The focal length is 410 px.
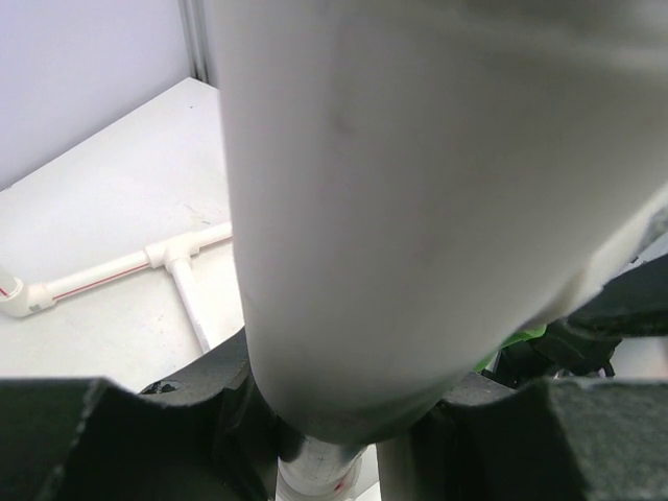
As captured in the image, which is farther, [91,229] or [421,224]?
[91,229]

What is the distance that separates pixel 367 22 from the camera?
0.136 ft

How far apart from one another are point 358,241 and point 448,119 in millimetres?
19

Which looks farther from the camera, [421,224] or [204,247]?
[204,247]

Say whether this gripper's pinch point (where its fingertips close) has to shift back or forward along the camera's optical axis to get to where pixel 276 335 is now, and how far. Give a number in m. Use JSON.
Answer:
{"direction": "back", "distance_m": 0.079}

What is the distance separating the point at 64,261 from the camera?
517 mm

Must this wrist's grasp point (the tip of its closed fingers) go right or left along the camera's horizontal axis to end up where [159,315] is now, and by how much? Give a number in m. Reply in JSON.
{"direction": "left", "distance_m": 0.213}

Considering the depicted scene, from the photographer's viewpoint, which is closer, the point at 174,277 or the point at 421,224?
the point at 421,224

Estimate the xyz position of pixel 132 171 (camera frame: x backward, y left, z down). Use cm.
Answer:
(-61.1, 30.7, -12.8)

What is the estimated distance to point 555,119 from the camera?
43 millimetres

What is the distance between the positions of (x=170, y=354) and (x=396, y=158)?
1.582 ft

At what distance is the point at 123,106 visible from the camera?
66.6cm

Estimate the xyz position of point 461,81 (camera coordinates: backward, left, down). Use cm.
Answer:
(-4.2, -1.3, -1.8)

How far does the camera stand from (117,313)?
1.605 ft

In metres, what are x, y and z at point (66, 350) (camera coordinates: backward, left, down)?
(-0.460, 0.306, 0.106)

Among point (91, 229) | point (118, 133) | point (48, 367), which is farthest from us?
point (118, 133)

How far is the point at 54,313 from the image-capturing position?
48.1 cm

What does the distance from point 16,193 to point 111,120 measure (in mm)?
181

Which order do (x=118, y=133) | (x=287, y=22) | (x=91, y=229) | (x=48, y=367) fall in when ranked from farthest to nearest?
1. (x=118, y=133)
2. (x=91, y=229)
3. (x=48, y=367)
4. (x=287, y=22)

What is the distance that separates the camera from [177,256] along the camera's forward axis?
0.519 meters

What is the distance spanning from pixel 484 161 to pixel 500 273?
0.017 m

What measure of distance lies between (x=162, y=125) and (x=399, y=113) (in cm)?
72.3

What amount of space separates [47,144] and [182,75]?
0.872 feet

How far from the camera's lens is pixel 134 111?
686 mm

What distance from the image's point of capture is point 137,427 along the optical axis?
0.102 ft

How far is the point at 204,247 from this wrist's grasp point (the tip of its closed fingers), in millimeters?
439

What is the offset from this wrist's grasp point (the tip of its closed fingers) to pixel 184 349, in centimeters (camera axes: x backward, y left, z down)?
(-32.5, 17.5, 9.0)
